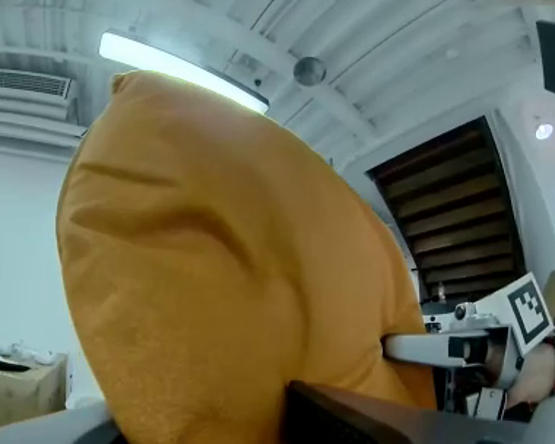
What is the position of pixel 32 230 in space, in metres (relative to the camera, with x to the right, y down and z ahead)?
(-2.145, -0.077, 1.282)

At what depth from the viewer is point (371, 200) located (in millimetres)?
2789

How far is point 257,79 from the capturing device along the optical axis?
1.708 m

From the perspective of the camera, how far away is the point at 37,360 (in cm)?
73.1

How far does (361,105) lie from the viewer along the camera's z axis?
1951mm

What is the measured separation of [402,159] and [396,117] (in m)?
0.435

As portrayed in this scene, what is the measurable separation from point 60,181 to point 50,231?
53.3 cm

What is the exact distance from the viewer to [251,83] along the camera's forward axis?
1737 mm

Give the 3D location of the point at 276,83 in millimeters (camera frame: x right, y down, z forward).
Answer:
(23, -1054, 1645)

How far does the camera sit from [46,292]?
1182 mm

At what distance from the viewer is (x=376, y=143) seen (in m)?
1.994

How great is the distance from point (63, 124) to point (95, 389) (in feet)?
7.405

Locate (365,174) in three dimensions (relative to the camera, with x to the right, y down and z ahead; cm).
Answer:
(93.0, -51.7, 238.0)

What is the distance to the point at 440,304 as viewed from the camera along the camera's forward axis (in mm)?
1913

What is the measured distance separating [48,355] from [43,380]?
44.1 centimetres

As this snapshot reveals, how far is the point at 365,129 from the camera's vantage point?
1934 mm
